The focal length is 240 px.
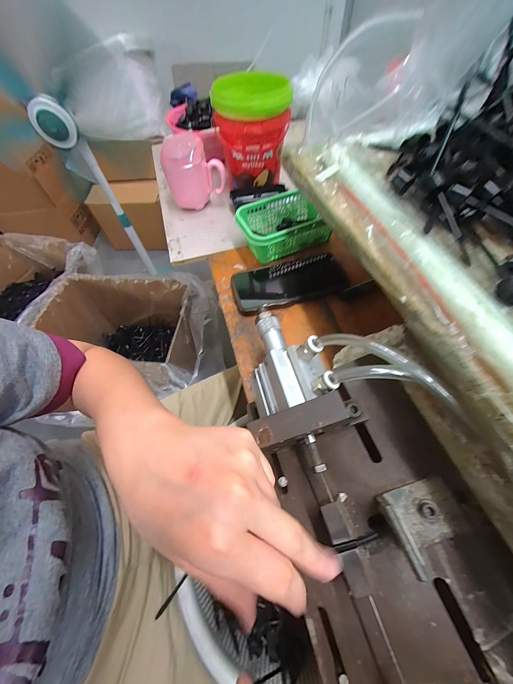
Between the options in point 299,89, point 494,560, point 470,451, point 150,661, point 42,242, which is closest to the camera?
point 494,560

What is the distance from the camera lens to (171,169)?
42.8cm

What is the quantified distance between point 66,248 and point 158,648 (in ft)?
3.699

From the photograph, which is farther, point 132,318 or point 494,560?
point 132,318

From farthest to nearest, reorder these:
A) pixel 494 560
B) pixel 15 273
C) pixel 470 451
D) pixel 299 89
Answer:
pixel 15 273 → pixel 299 89 → pixel 470 451 → pixel 494 560

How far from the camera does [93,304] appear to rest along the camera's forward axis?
844 mm

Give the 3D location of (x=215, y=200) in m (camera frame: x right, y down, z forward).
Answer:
(-0.083, -0.290, 0.484)

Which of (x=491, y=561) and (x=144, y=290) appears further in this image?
(x=144, y=290)

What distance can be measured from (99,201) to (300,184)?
1.476 meters

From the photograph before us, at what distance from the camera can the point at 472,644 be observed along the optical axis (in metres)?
0.145

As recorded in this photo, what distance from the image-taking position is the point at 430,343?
0.507 feet

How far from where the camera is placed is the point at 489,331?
0.131 meters

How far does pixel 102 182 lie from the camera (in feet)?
2.771

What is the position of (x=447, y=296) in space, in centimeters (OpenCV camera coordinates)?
(12.1, -2.9, 15.0)

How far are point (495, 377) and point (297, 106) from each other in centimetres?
86.3

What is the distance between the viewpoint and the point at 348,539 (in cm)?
16.0

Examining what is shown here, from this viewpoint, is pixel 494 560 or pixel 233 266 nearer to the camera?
pixel 494 560

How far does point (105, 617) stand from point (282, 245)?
1.648ft

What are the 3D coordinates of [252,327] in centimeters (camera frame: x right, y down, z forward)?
(-0.5, -2.0, 32.9)

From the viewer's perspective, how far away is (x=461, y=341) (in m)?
0.140

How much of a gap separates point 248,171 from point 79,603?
0.631 m

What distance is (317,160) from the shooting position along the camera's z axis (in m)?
0.264

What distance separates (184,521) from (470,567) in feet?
0.631
